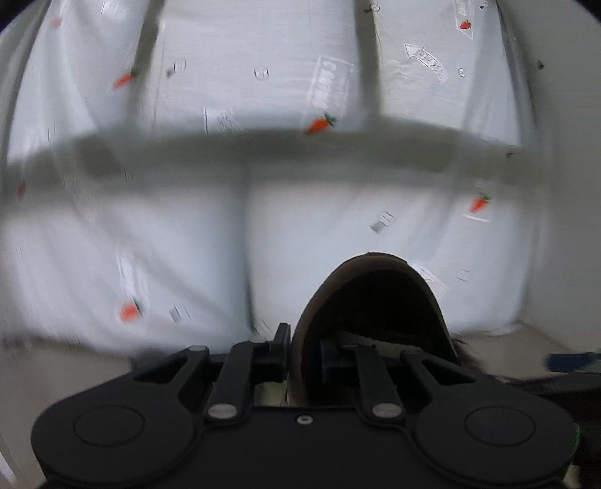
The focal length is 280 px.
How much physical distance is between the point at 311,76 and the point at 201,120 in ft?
0.848

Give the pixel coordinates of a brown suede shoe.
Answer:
(372, 301)

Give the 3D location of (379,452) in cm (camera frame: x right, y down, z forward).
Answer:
(1.5, 4.0, 4.8)

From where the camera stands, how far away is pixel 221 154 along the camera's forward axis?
54.4 centimetres

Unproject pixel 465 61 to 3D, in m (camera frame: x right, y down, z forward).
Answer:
(0.446, -0.560, 0.549)

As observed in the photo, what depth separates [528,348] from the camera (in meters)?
0.596

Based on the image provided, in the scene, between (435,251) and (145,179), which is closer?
(145,179)

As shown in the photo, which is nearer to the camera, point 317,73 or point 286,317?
point 317,73

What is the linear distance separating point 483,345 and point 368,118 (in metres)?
0.654

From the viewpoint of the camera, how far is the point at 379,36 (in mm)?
517

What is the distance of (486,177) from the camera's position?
2.103ft

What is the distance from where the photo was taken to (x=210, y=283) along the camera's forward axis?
61.6 centimetres

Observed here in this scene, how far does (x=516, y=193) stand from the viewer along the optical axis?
662 mm

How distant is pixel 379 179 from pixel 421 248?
0.665 ft

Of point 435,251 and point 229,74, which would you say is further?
point 435,251

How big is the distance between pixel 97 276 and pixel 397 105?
0.835m

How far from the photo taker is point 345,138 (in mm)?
572

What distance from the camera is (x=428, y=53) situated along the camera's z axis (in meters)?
0.536
